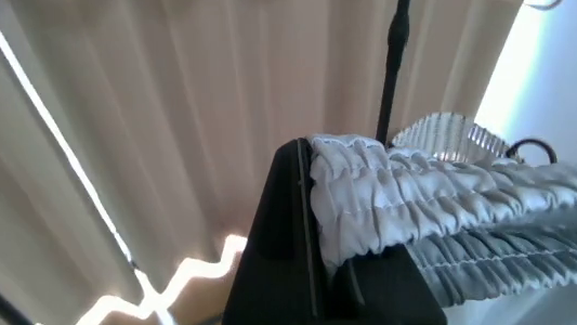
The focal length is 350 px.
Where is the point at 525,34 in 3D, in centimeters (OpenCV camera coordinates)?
(76.8, -41.6, 114.7)

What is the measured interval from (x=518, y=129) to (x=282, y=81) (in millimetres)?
949

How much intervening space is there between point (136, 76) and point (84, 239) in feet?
1.45

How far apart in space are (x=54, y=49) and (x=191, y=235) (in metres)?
0.59

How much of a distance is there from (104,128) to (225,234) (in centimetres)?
50.5

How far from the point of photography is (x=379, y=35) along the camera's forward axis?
902 mm

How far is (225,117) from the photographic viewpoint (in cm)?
81.2

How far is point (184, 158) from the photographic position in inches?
32.54

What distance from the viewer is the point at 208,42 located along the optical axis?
2.306 ft

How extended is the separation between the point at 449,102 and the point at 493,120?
9.24 inches

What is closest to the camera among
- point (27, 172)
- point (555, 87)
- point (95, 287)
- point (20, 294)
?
point (27, 172)

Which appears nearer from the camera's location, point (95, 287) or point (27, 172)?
point (27, 172)

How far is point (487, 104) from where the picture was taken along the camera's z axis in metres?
1.35

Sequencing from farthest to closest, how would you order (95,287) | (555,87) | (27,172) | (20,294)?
(555,87), (95,287), (20,294), (27,172)

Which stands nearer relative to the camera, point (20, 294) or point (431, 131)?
point (20, 294)

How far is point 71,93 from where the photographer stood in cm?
63.9

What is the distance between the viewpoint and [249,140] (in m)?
0.87

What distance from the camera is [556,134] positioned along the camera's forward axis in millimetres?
1169

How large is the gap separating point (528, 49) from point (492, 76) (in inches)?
5.99

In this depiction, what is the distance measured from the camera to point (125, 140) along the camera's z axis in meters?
0.76

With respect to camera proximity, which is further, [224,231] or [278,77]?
[224,231]

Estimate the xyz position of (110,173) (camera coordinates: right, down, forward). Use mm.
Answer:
(-396, 25, 773)

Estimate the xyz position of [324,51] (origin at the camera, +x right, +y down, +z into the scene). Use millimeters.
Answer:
(83, -265, 841)
